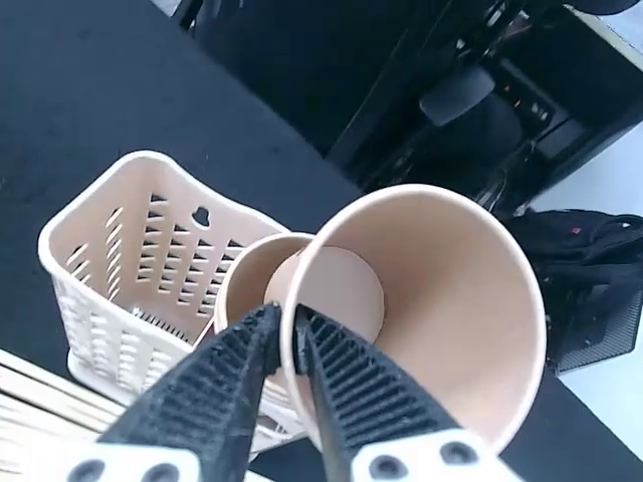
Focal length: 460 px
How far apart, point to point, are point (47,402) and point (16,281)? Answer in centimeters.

~8.3 cm

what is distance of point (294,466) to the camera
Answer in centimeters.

~31.6 cm

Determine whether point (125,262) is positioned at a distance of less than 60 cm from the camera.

yes

